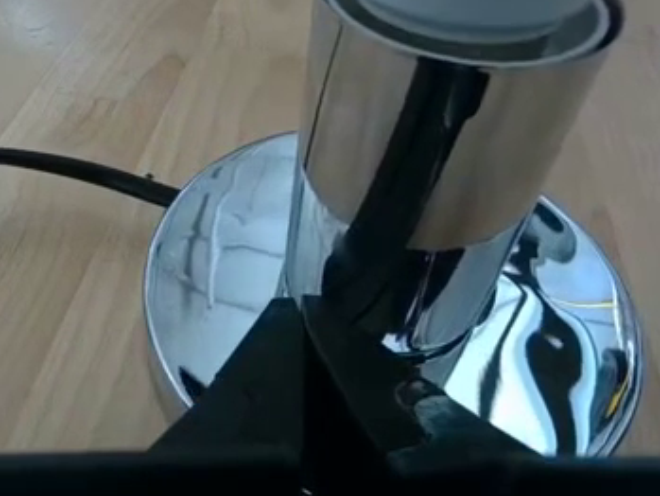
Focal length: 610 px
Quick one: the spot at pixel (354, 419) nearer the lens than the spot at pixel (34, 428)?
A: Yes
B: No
A
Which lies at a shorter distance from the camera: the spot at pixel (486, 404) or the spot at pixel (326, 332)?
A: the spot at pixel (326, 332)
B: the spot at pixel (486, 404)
A
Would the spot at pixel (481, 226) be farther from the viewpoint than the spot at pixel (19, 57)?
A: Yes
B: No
B
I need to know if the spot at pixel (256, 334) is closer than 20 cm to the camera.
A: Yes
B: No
A
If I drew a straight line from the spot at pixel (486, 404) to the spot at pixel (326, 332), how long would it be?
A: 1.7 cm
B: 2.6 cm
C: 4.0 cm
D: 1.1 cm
C
